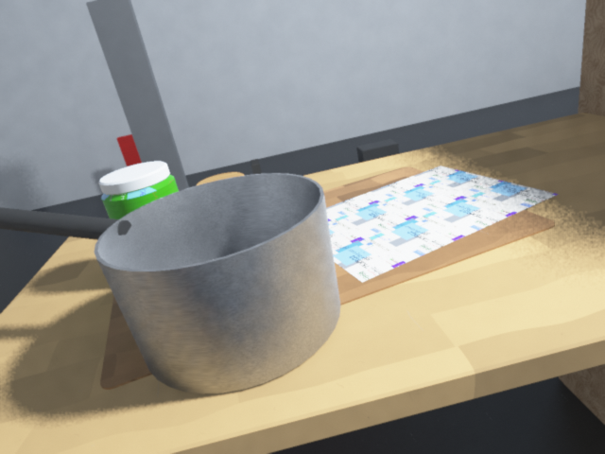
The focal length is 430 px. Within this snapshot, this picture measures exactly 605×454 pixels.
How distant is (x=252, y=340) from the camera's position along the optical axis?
1.044ft

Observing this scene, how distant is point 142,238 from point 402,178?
434 mm

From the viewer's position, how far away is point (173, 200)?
454mm

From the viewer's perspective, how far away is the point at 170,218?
45.5 centimetres

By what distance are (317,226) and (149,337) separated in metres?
0.155

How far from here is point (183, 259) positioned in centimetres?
47.3

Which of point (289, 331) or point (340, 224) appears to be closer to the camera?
point (289, 331)

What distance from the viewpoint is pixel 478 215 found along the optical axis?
529 mm

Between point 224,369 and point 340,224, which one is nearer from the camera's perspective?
point 224,369

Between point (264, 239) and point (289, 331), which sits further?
point (264, 239)

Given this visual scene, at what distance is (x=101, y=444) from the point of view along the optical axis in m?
0.314

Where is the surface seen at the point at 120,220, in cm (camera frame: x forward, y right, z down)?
(40.4, -17.2, -0.6)

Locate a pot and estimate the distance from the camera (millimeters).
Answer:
[221,299], 299 millimeters

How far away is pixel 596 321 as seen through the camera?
1.091 ft

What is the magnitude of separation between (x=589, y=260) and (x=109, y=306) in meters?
0.510

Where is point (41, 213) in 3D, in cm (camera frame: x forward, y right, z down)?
(42.2, -25.8, -1.4)

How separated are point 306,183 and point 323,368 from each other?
17.3 cm

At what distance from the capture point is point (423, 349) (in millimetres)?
340
